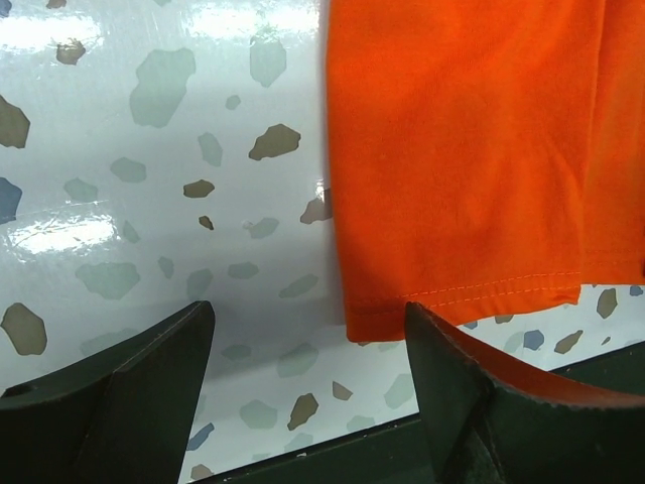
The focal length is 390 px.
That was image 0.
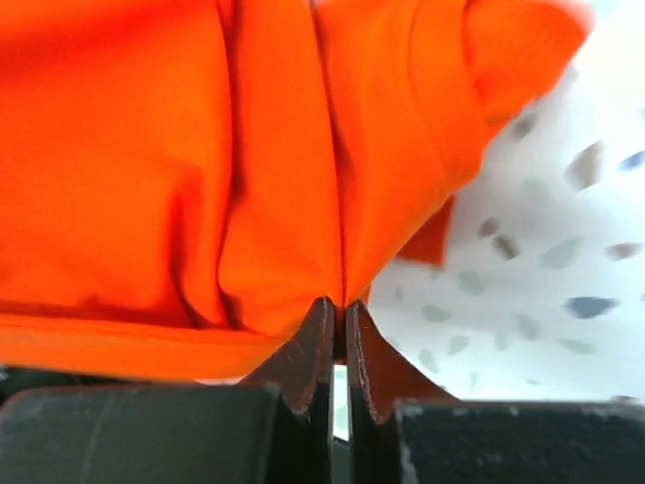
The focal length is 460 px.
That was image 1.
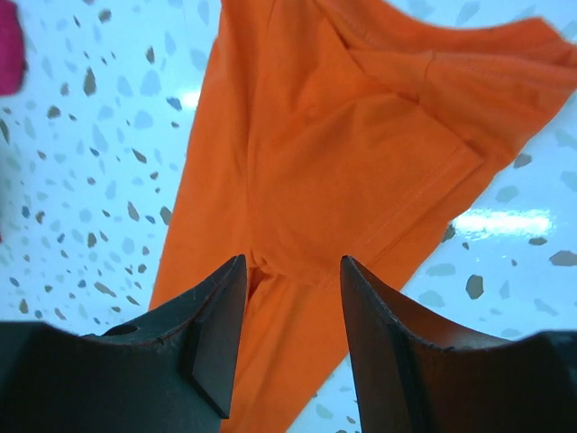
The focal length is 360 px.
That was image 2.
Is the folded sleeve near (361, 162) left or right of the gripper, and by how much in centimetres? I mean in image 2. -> right 4.8
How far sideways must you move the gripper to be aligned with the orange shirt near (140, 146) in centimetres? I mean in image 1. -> left 9.7
